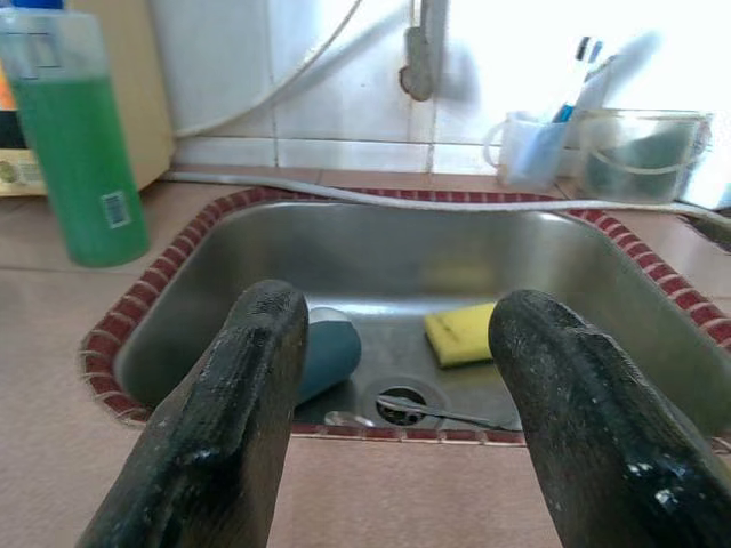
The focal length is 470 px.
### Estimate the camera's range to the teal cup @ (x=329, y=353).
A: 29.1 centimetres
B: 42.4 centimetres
B

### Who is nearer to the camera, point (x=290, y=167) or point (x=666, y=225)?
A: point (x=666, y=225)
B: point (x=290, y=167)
A

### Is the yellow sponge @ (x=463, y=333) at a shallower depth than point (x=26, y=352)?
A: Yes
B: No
B

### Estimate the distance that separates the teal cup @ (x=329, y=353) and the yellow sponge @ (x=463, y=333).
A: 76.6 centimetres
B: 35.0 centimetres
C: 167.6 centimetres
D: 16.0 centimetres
D

